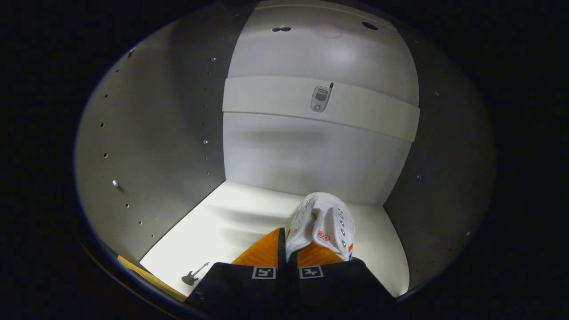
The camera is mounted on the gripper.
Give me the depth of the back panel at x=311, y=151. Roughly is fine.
~9 in

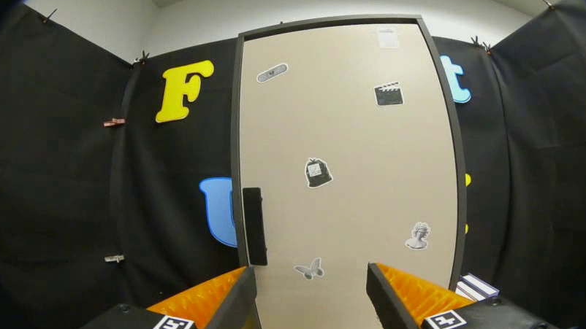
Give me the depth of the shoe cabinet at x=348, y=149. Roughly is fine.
~15 in

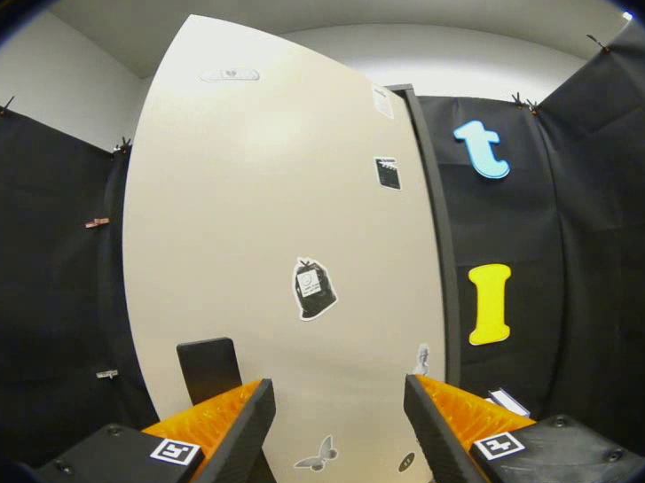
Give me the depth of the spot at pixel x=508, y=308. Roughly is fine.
~31 in

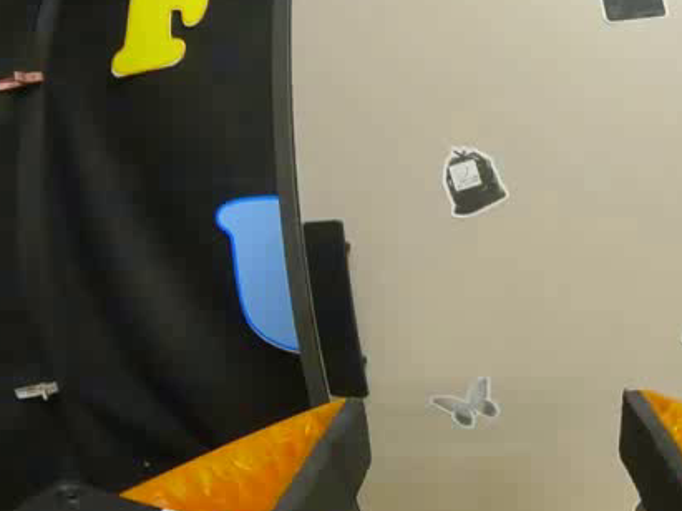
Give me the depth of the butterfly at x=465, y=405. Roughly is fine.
~15 in

